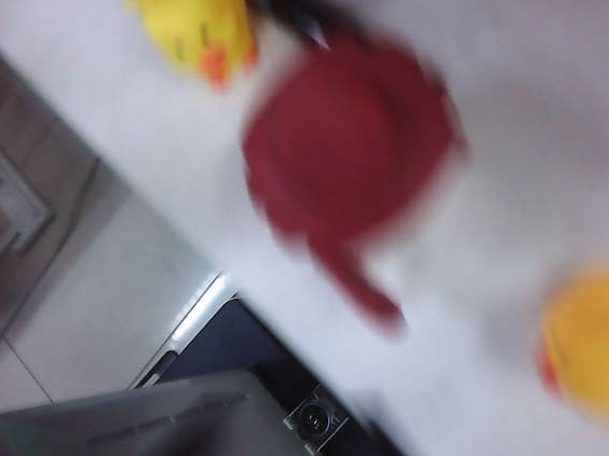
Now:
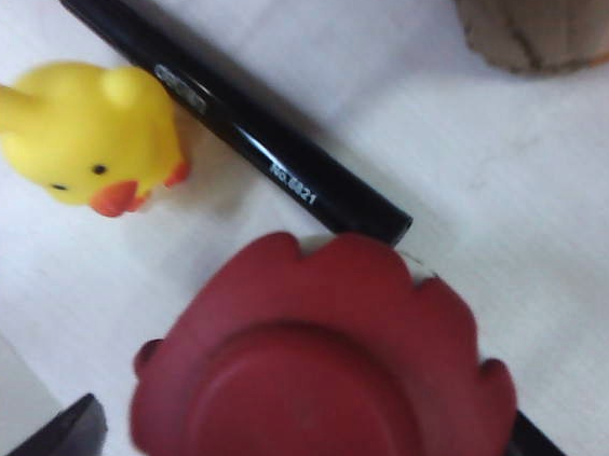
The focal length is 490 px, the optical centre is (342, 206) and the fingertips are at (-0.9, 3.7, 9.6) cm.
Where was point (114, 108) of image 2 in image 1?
out of view
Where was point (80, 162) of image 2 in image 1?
[193, 28]
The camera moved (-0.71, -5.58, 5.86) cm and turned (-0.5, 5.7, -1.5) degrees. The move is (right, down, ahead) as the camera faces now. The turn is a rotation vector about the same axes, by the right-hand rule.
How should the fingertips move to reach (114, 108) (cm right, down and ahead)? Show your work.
Match in image 1: out of view, so can't triangulate
Depth ≈ 12.1 cm
Right of the camera = (x - centre x) · depth / focal length = (114 - 342) · 12.1 / 490 = -5.6 cm
Down from the camera = (y - centre y) · depth / focal length = (108 - 206) · 12.1 / 490 = -2.4 cm
Offset = (right, down, depth) - fingertips = (-5.6, -2.4, 12.1) - (-0.9, 3.7, 9.6) = (-4.7, -6.1, 2.5) cm
Between the fingers? no
